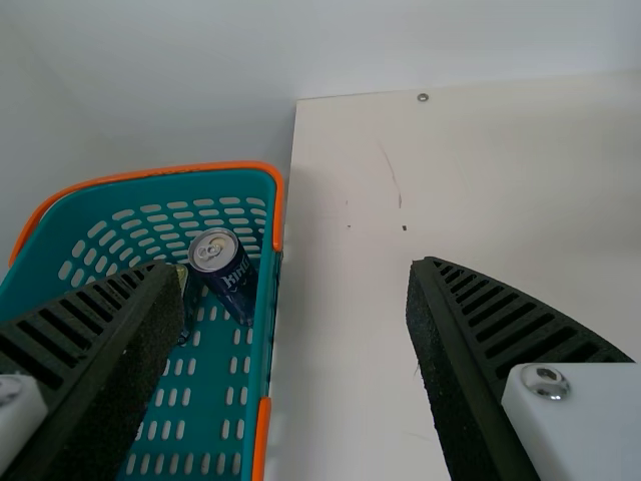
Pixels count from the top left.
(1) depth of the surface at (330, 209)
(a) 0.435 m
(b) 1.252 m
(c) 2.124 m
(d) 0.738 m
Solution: (a)
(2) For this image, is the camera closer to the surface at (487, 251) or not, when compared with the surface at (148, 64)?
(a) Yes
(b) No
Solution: (a)
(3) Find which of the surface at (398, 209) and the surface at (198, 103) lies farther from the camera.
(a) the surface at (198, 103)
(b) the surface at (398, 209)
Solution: (a)
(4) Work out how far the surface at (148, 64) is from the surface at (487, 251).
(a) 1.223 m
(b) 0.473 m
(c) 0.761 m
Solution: (b)
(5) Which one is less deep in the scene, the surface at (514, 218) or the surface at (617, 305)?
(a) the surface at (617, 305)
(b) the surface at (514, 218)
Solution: (a)
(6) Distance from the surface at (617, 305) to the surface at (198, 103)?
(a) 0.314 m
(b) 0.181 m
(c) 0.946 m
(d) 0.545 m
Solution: (d)
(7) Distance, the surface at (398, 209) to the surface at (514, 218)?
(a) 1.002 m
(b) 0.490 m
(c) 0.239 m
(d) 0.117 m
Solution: (d)
